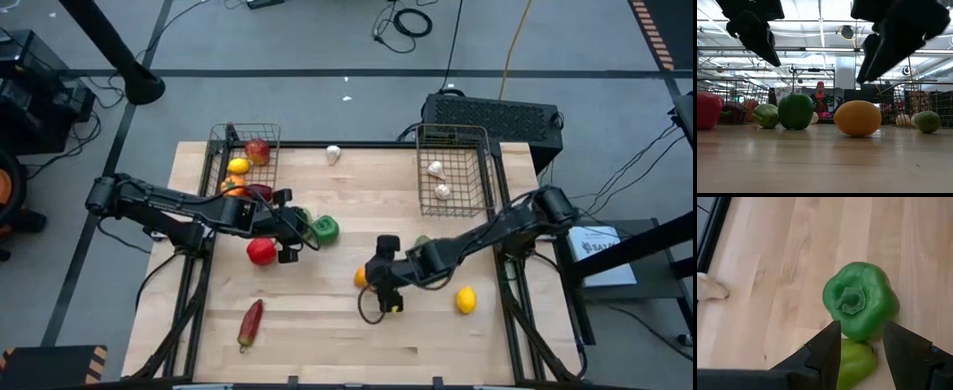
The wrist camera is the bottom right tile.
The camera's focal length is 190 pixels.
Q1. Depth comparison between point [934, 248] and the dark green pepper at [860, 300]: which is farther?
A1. Point [934, 248].

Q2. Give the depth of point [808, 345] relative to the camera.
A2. Approx. 3.0 inches.

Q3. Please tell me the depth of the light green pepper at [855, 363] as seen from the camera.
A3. Approx. 7.9 inches.

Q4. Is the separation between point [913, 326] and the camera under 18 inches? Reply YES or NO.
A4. YES.

